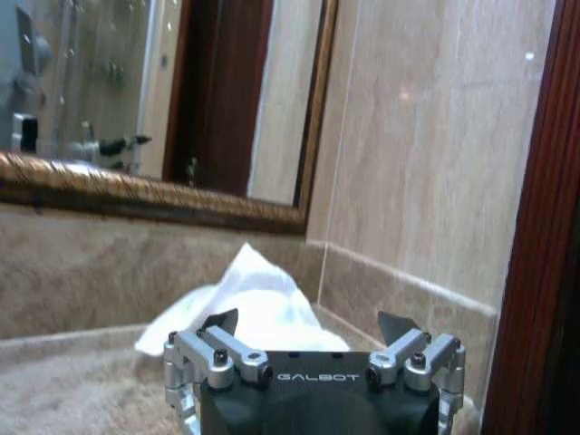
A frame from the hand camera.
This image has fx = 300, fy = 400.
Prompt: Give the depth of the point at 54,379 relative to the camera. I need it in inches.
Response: Maybe 13 in.

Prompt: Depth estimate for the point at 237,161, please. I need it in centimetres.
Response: 120 cm from the camera.

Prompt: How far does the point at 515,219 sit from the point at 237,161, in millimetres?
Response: I get 950 mm.

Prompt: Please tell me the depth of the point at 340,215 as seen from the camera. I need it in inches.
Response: Approximately 28 in.

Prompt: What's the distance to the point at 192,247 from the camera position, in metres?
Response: Its depth is about 0.49 m.

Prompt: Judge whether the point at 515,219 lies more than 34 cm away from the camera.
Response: Yep

